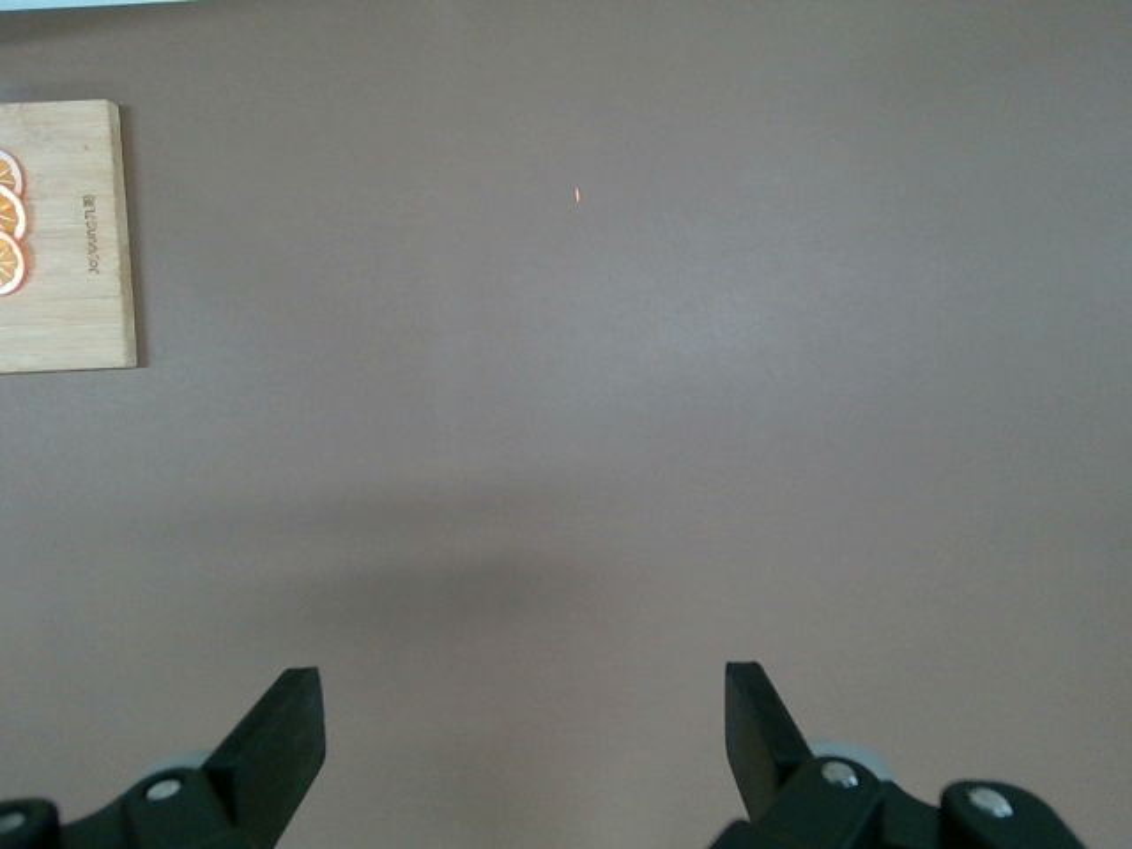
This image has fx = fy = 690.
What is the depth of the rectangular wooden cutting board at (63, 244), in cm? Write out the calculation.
Physical size ~ 23.5 cm
Opposite edges: (59, 103), (68, 368)
Size in pixels = sqrt((68 - 59)**2 + (368 - 103)**2) = 265 px
Distance = focal length * physical size / size in pixels = 690 * 23.5 / 265 = 61.2 cm
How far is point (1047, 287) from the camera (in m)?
0.605
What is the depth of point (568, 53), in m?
0.603
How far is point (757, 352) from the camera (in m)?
0.617
